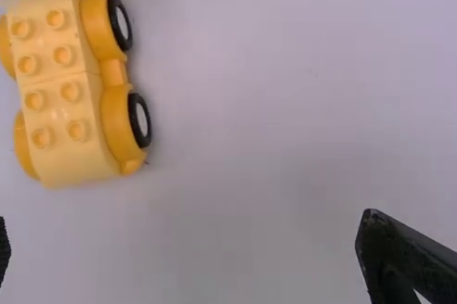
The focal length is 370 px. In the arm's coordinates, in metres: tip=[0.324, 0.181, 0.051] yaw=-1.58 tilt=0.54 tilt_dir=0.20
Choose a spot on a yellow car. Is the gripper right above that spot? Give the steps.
Yellow car: pixel (83, 130)
Where the gripper would land: (203, 181)
Error right in the image: about -0.046 m
Error up in the image: about 0.027 m
Image right, in the arm's axes = (cos(yaw), sin(yaw)) = (cos(-1.58), sin(-1.58)) = (-0.009, -1.000)
Image up, in the arm's axes = (-sin(yaw), cos(yaw)) = (1.000, -0.009)
Move = error right * image right + error up * image up = -0.046 * (-0.009, -1.000) + 0.027 * (1.000, -0.009) = (0.027, 0.046) m
Target = tip + move = (0.324, 0.181) + (0.027, 0.046) = (0.351, 0.227) m
Length of the move = sqrt(0.027^2 + 0.046^2) = 0.053 m
Lined up (within 0.02 m)? 0.053 >= 0.02, so no
